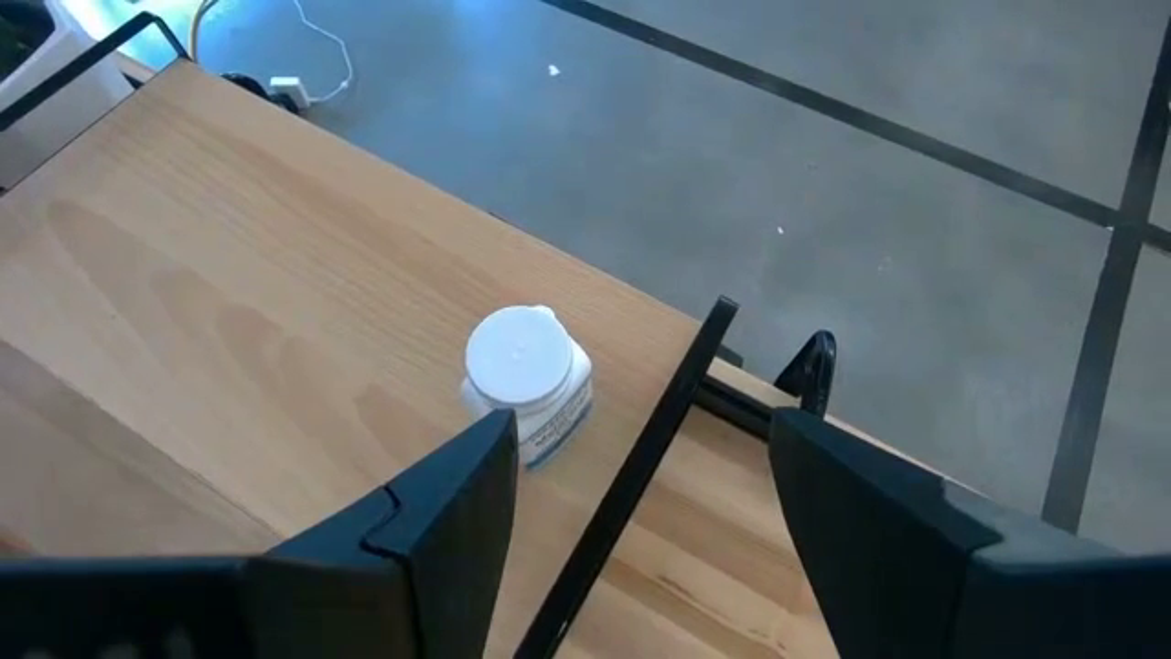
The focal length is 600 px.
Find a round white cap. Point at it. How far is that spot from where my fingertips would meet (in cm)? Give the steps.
Where the fingertips would meet: at (654, 433), depth ~ 10.9 cm
Round white cap: at (518, 357), depth ~ 22.0 cm
Forward = object depth - fingertip depth = 22.0 - 10.9 = 11.1 cm
Right of the fingertips ~ -3.9 cm
Down from the fingertips ~ -0.9 cm
Distance = sqrt(forward**2 + right**2 + down**2) = sqrt(11.1**2 + (-3.9)**2 + (-0.9)**2) = 11.8 cm
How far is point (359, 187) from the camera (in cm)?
35.0
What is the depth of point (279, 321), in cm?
31.3
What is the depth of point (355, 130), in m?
1.661
